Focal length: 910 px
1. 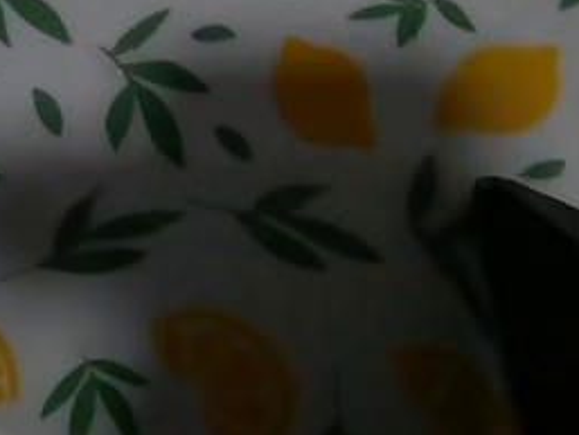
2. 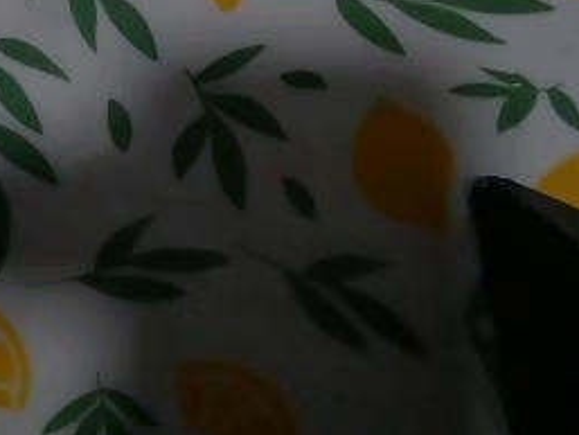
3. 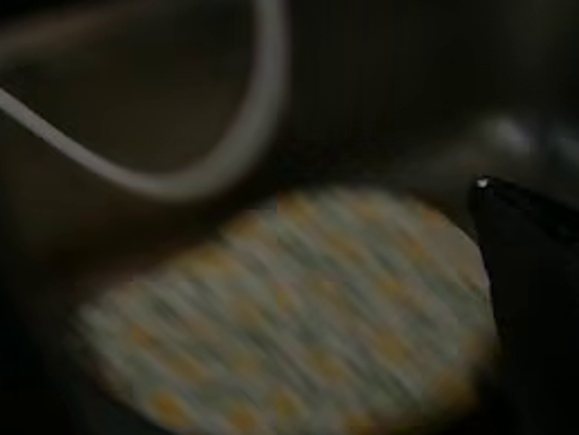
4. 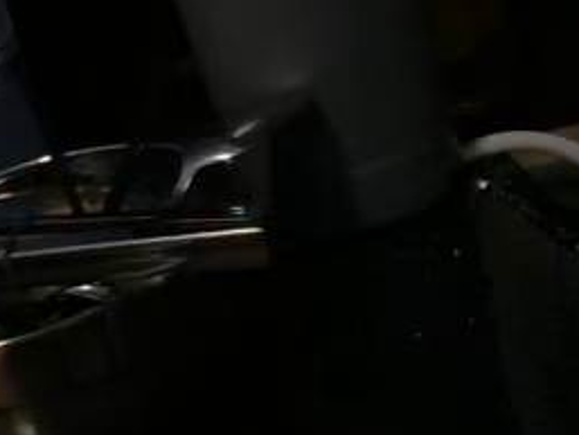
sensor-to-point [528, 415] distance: 4.1 inches
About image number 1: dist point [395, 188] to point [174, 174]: 1.0 inches
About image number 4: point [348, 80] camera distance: 15.0 inches
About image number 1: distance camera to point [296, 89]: 4.3 inches
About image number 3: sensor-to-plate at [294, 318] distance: 22.6 inches
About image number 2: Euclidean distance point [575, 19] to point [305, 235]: 1.9 inches
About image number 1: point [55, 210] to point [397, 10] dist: 2.0 inches
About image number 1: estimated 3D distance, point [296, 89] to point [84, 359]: 1.6 inches
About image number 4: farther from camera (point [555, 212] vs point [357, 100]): point [357, 100]
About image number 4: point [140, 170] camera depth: 13.8 inches
